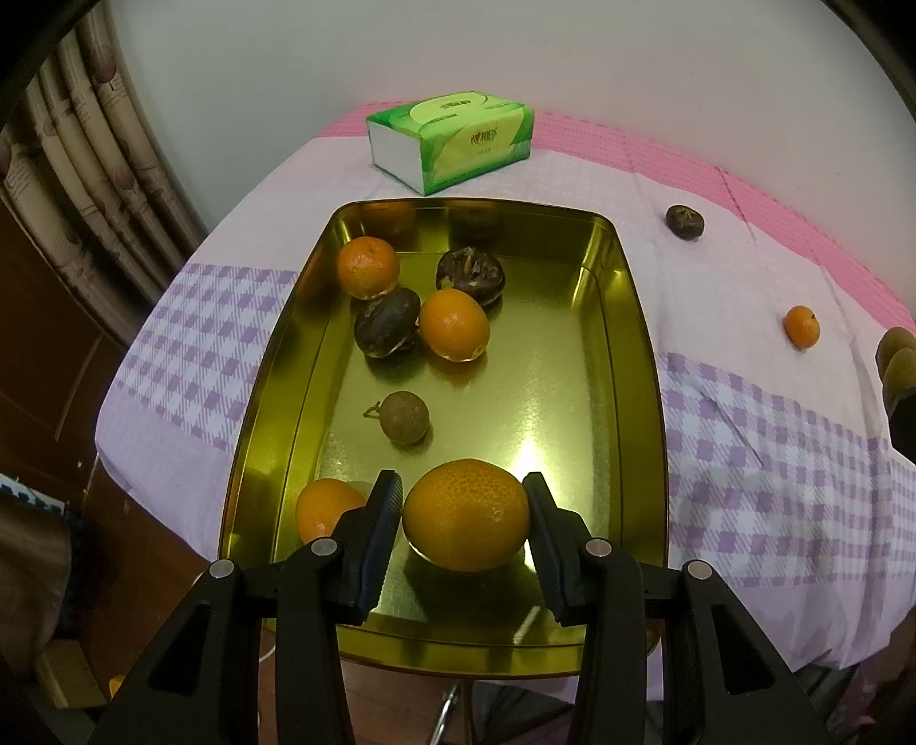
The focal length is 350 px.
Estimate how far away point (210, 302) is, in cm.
23.3
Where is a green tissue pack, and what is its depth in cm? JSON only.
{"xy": [434, 143], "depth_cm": 23.3}
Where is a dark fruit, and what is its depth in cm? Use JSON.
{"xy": [386, 324], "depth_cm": 17.7}
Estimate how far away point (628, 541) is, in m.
0.143
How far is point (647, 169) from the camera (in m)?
0.315
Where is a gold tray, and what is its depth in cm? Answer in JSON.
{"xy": [561, 396], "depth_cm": 18.9}
